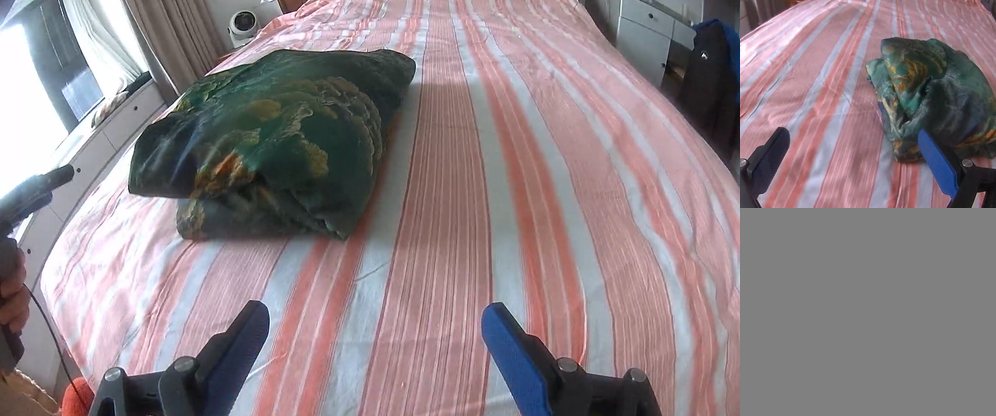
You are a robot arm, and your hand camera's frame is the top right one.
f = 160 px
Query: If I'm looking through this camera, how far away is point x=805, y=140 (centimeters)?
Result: Roughly 27.3 cm.
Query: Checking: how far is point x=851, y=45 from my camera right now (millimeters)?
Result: Roughly 500 mm.
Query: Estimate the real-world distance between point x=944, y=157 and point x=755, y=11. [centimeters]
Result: Roughly 208.0 cm.
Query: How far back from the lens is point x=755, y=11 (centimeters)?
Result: Roughly 128.6 cm.
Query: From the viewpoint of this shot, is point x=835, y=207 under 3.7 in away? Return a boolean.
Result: False
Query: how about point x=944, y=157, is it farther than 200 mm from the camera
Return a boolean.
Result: False
